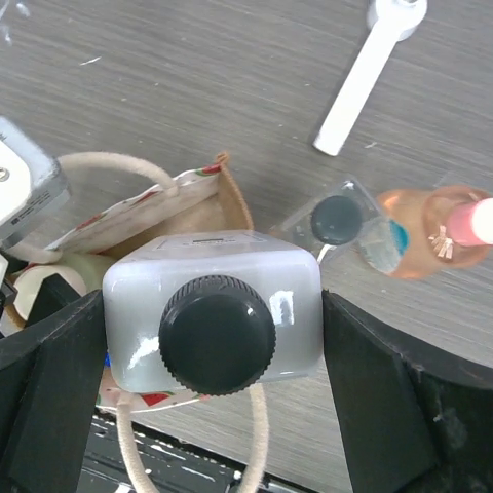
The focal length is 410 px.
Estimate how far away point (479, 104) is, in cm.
46.4
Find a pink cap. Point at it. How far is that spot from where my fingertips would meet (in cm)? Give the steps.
Where the fingertips would meet: at (214, 299), depth ≈ 14.9 cm
Pink cap: at (487, 221), depth ≈ 25.9 cm
Ahead = object depth - fingertip depth = 25.9 - 14.9 = 11.0 cm
Right of the fingertips ≈ 17.5 cm
Down from the fingertips ≈ -3.7 cm
Distance = sqrt(ahead^2 + right^2 + down^2) = sqrt(11.0^2 + 17.5^2 + (-3.7)^2) = 21.0 cm
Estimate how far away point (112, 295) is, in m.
0.13
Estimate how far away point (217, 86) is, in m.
0.47
